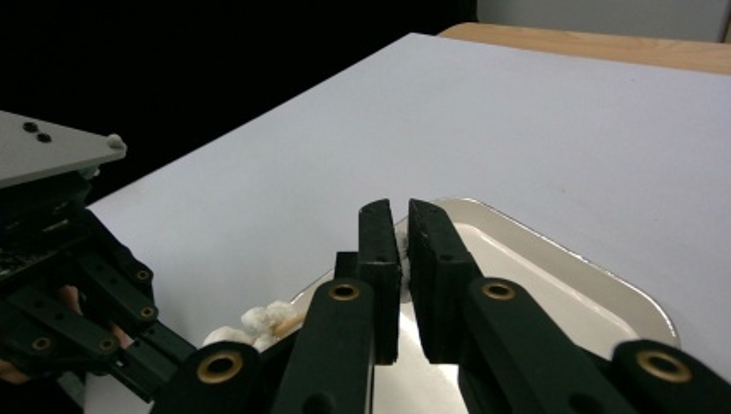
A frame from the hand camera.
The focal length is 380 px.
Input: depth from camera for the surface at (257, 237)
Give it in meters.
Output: 0.310
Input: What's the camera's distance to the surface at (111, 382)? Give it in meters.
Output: 0.242
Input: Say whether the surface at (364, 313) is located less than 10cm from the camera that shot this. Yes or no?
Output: yes
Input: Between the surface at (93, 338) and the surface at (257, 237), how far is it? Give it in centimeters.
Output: 15.6
